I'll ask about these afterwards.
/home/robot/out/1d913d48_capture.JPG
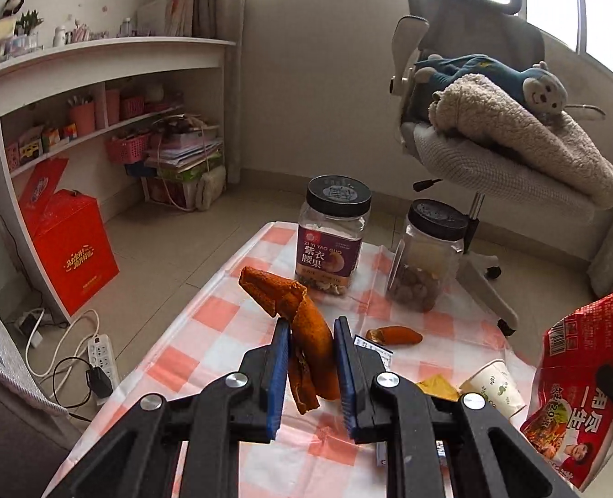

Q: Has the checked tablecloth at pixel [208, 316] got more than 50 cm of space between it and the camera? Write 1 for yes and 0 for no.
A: 0
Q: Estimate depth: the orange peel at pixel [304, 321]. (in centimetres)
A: 10.6 cm
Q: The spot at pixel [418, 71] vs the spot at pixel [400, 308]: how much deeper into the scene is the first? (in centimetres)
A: 14.3 cm
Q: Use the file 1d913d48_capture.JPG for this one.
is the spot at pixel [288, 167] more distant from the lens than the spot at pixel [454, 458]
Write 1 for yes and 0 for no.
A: 1
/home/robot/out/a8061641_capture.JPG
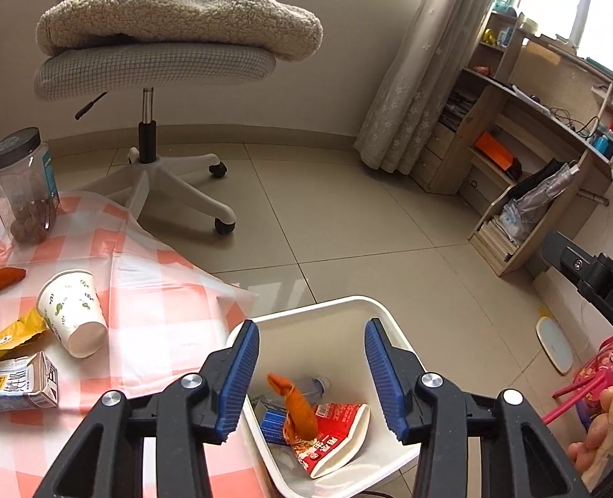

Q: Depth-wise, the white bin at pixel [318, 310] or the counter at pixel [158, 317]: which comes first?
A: The counter
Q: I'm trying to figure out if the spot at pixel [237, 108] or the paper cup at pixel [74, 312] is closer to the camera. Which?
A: The paper cup at pixel [74, 312]
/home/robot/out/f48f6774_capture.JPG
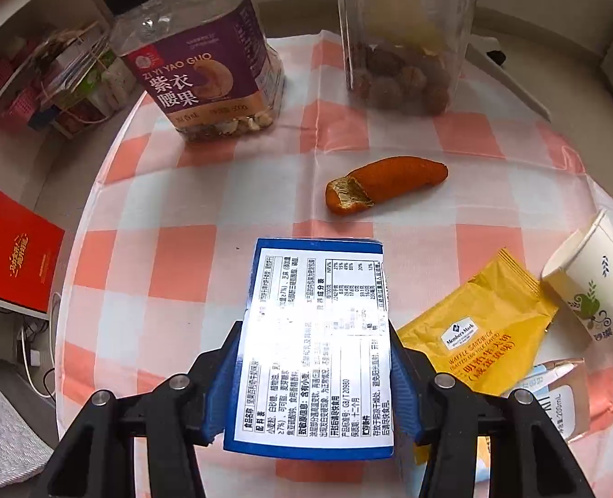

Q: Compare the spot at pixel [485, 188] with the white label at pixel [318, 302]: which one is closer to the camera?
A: The white label at pixel [318, 302]
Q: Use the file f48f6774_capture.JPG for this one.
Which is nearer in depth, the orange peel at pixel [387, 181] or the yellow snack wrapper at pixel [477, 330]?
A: The yellow snack wrapper
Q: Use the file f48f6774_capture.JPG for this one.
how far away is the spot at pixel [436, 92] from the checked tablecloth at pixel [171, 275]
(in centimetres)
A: 25.6 cm
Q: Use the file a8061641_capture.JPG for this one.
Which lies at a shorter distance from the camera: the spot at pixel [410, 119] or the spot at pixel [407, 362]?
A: The spot at pixel [407, 362]
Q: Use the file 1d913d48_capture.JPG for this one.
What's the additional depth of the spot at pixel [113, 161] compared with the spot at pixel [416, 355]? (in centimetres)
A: 65.1 cm
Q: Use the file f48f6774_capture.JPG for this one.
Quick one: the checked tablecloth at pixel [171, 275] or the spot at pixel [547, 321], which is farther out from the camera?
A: The checked tablecloth at pixel [171, 275]
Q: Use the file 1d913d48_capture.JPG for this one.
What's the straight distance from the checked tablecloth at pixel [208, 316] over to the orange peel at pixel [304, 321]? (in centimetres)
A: 33.3 cm
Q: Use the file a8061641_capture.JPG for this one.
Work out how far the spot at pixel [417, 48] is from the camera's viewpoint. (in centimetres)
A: 89.1 cm
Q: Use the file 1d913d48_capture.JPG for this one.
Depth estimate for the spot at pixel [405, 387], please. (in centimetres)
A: 6.9 cm
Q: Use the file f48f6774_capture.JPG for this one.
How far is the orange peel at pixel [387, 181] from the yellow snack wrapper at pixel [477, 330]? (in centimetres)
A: 10.5 cm
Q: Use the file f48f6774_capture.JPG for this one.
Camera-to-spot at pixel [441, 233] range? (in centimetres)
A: 16.7 cm
